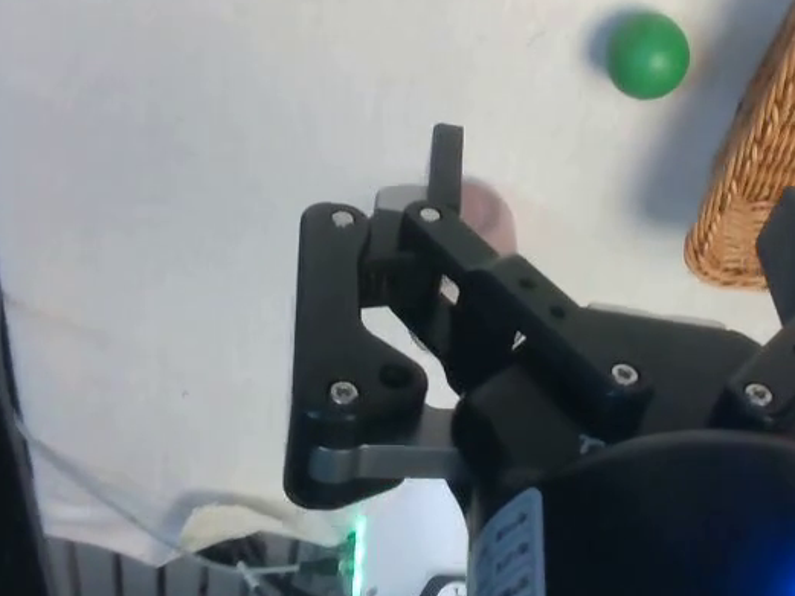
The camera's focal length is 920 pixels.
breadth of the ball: 41 mm
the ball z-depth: 476 mm
